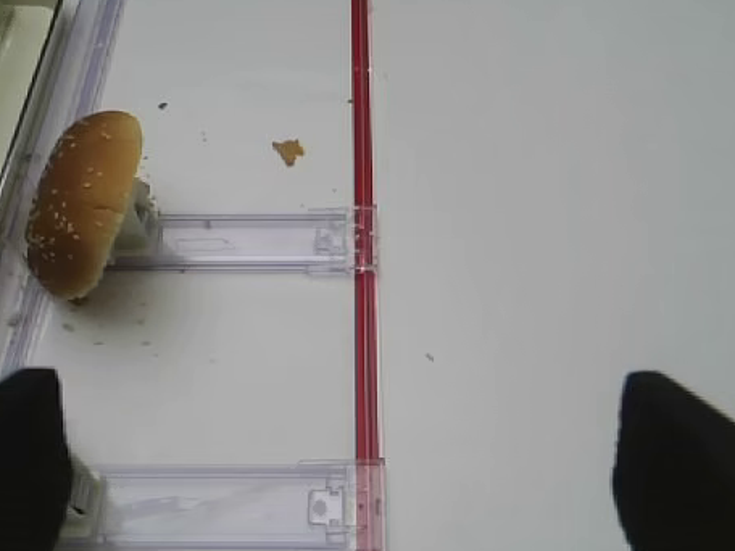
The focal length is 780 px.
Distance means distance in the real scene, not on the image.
What's the straight distance from point (205, 137) over to point (664, 31)? Reply in plain English.
Roughly 30 centimeters in a straight line.
what depth is point (426, 343) at
Reply in plain English.
About 38 centimeters from the camera.
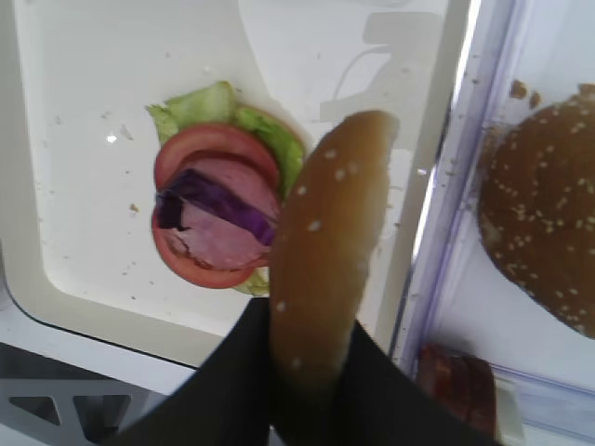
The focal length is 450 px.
What's the straight distance from point (162, 104) over to point (198, 293)? Reply in plain English.
Roughly 12 centimeters in a straight line.
what depth is point (535, 142) at
Reply in plain English.
About 18 centimeters from the camera.
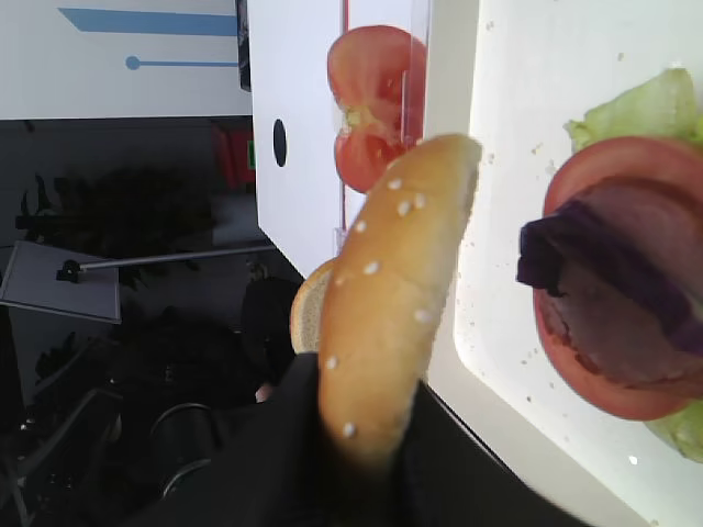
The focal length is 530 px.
What's the straight distance from point (181, 236) over to point (249, 167)? Reply in plain English.
Roughly 188 centimeters in a straight line.
what depth is point (249, 167) at
Reply in plain English.
About 178 centimeters from the camera.
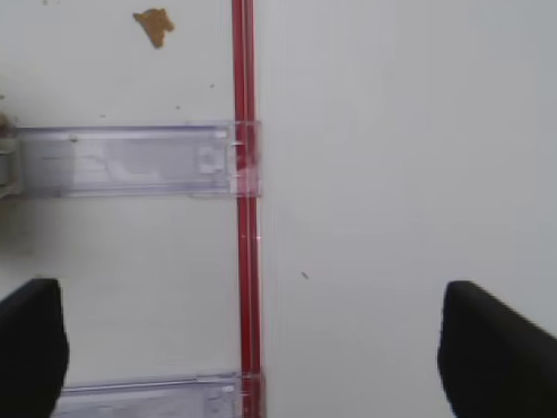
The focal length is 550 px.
What's the straight distance from point (260, 202) over to point (211, 376)? Reply in plain English.
Roughly 10 centimeters in a straight line.
what depth is point (83, 17) at
Reply in plain English.
About 25 centimeters from the camera.
